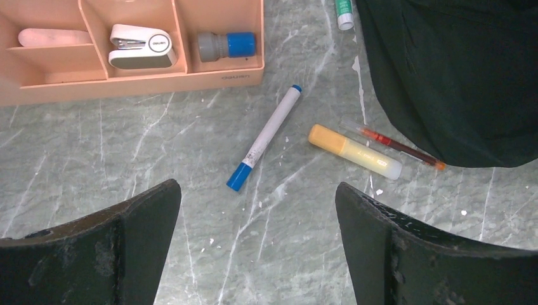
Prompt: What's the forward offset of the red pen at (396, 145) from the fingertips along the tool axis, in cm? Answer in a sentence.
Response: In the pointing direction, the distance still to close between the jaws and the red pen at (396, 145) is 14.0 cm.

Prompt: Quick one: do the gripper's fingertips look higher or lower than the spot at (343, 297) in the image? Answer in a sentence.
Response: In the image, the gripper's fingertips appear higher than the spot at (343, 297).

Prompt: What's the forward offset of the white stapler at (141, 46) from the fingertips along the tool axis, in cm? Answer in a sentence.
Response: In the pointing direction, the distance still to close between the jaws and the white stapler at (141, 46) is 17.7 cm.

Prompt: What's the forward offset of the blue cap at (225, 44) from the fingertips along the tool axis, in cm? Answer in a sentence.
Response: In the pointing direction, the distance still to close between the jaws and the blue cap at (225, 44) is 20.9 cm.

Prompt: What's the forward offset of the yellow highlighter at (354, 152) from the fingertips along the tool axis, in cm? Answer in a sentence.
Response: In the pointing direction, the distance still to close between the jaws and the yellow highlighter at (354, 152) is 12.4 cm.

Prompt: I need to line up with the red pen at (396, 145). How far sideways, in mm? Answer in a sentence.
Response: The left/right displacement of the red pen at (396, 145) relative to the tool tip is 161 mm to the right.

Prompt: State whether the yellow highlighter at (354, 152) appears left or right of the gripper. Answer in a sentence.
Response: The yellow highlighter at (354, 152) is positioned to the gripper's right.

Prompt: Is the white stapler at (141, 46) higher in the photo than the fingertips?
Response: Yes.

